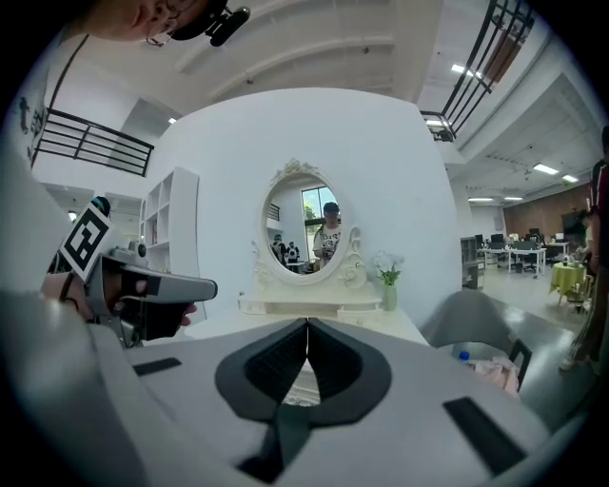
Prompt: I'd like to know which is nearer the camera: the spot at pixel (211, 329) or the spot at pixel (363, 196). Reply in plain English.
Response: The spot at pixel (211, 329) is closer to the camera.

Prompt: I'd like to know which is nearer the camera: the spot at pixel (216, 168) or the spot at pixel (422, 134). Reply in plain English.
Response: The spot at pixel (422, 134) is closer to the camera.

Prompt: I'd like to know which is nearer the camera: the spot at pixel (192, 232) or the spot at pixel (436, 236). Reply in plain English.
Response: The spot at pixel (436, 236) is closer to the camera.

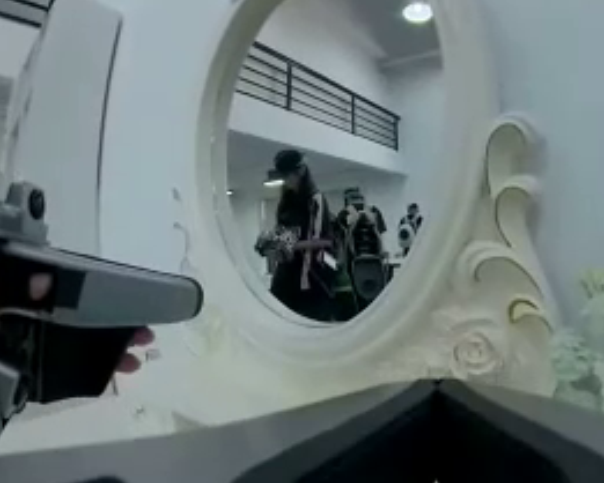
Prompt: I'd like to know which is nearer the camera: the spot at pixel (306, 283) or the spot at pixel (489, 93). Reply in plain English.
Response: The spot at pixel (489, 93) is closer to the camera.

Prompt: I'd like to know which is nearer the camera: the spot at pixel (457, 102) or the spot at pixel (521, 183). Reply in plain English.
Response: The spot at pixel (521, 183) is closer to the camera.

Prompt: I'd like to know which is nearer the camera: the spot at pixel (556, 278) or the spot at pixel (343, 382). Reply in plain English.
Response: The spot at pixel (556, 278) is closer to the camera.

